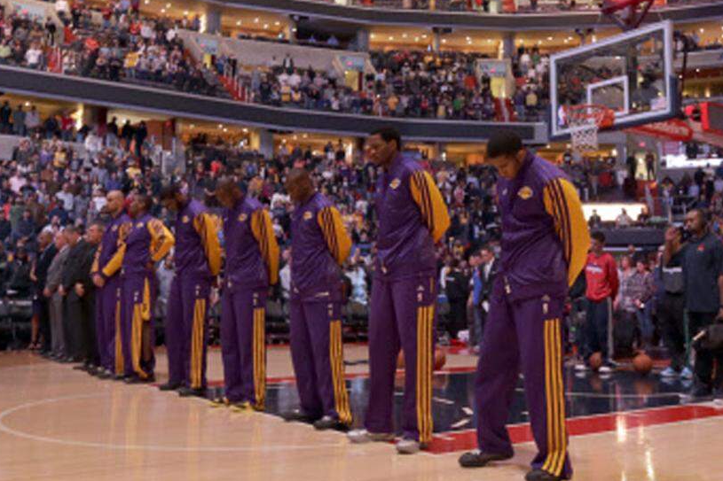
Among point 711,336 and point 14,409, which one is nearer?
point 711,336

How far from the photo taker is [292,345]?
25.3 ft

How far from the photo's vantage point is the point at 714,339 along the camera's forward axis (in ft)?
22.8

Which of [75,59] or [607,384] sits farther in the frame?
[75,59]

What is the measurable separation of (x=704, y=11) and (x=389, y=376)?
3599 cm

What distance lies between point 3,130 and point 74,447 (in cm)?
2282

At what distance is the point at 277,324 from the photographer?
56.1ft

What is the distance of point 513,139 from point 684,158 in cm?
3054

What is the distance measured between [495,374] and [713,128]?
39.8 ft

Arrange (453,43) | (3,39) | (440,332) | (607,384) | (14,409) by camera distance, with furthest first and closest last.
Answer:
(453,43)
(3,39)
(440,332)
(607,384)
(14,409)

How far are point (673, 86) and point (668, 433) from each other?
1171cm

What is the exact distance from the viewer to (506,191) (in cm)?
574

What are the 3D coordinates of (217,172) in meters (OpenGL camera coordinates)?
(-4.09, 1.95, -26.76)

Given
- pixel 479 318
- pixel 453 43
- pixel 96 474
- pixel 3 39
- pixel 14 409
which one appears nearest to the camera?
pixel 96 474

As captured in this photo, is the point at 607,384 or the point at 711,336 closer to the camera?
the point at 711,336

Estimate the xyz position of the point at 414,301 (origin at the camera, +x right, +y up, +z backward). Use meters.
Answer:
(0.37, -0.42, -6.50)

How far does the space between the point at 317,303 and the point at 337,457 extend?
64.0 inches

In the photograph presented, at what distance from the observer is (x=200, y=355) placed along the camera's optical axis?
370 inches

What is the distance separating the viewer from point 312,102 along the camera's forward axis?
120ft

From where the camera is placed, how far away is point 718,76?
40054 millimetres

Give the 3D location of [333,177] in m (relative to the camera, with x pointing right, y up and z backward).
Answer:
(-0.88, 2.03, -30.13)

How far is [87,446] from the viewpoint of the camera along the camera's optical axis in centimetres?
639

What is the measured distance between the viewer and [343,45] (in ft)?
143
